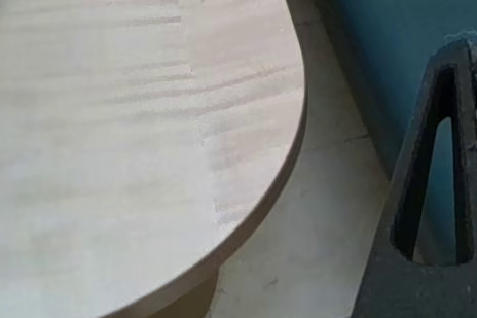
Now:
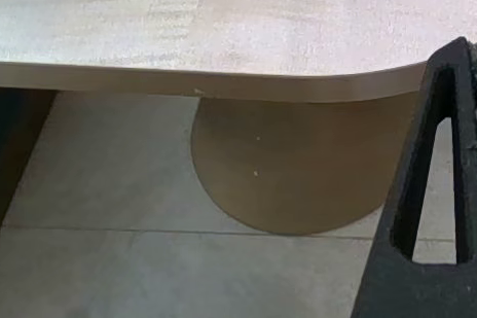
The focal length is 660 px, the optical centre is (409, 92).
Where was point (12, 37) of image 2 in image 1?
out of view
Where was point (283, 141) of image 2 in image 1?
hidden
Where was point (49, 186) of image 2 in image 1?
out of view
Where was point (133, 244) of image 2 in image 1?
out of view
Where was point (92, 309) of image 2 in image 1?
out of view
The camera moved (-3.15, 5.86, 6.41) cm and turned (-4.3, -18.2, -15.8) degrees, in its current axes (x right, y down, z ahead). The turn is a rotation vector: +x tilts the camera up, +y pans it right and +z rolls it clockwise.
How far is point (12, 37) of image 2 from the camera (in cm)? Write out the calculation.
In image 1: out of view, so can't triangulate
Depth by eye ≈ 30.0 cm
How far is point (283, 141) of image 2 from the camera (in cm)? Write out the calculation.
In image 1: hidden, so can't triangulate
Depth by eye ≈ 94.8 cm
